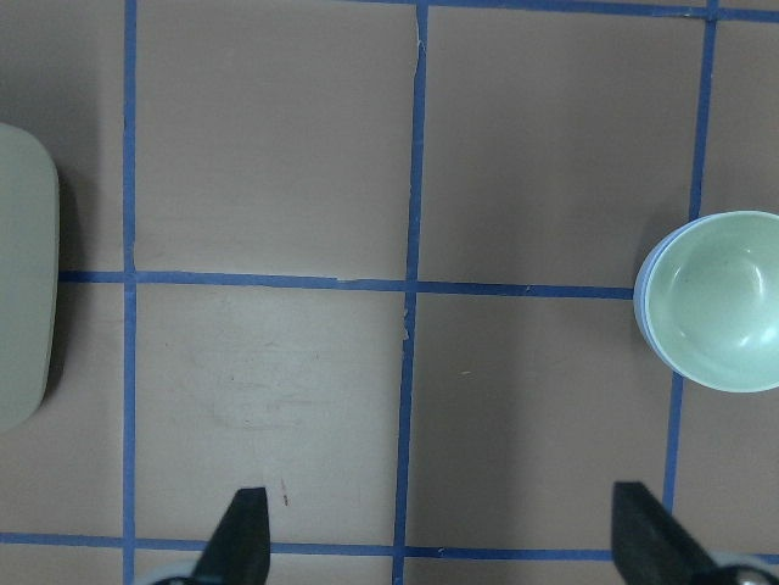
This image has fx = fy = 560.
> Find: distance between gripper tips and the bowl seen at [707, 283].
418 mm from the fingertips.
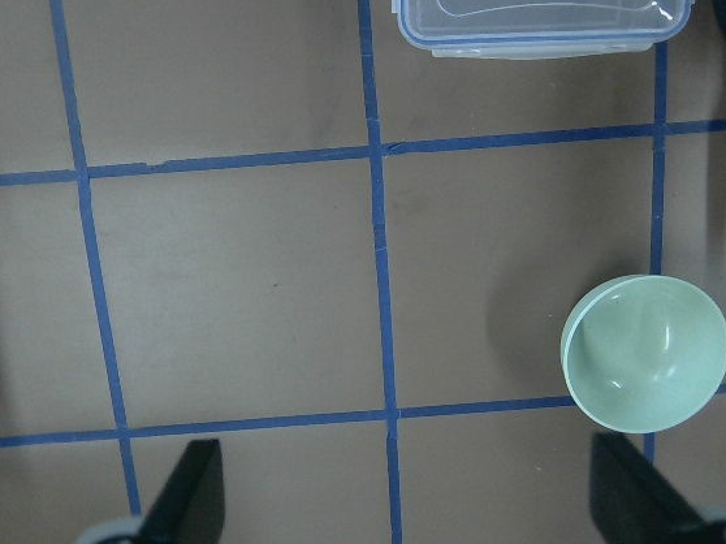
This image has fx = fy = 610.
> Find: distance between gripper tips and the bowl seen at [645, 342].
446 mm from the fingertips.
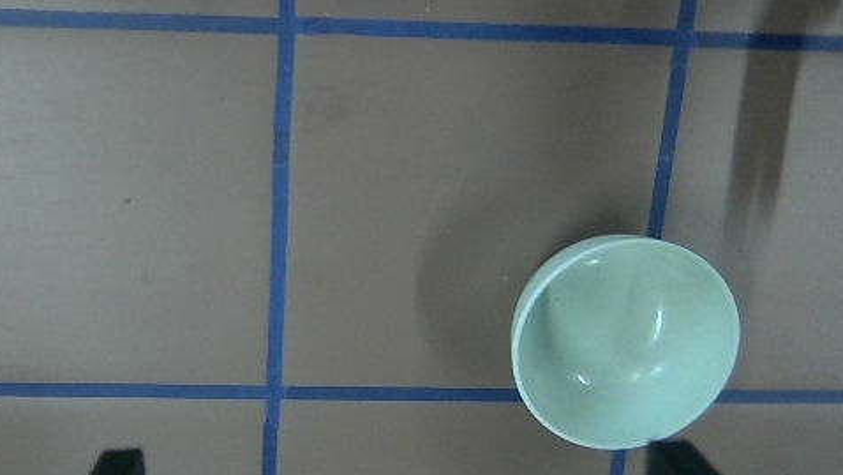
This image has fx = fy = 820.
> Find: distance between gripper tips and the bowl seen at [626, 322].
413 mm from the fingertips.
